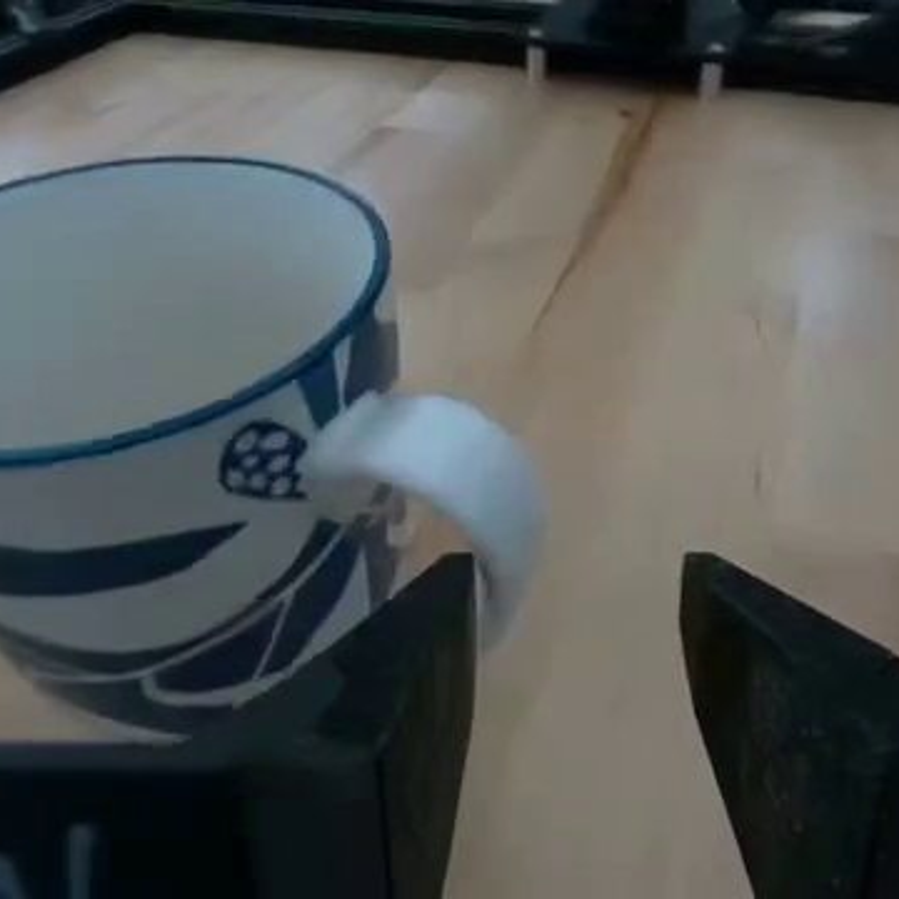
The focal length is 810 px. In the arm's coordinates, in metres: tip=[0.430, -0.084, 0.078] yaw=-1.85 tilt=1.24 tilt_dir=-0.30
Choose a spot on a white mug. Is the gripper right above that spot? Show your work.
White mug: at (88, 450)
Where the gripper would land: (553, 871)
Offset right in the image ~ -0.063 m
Offset up in the image ~ 0.004 m
Image right, in the arm's axes = (cos(yaw), sin(yaw)) = (cos(-1.85), sin(-1.85)) = (-0.276, -0.961)
Image up, in the arm's axes = (-sin(yaw), cos(yaw)) = (0.961, -0.276)
Move = offset right * image right + offset up * image up = -0.063 * (-0.276, -0.961) + 0.004 * (0.961, -0.276) = (0.021, 0.059) m
Target = tip + move = (0.430, -0.084) + (0.021, 0.059) = (0.451, -0.025) m
Length of the move = sqrt(0.021**2 + 0.059**2) = 0.063 m
Lined up (within 0.02 m)? 0.063 >= 0.02, so no
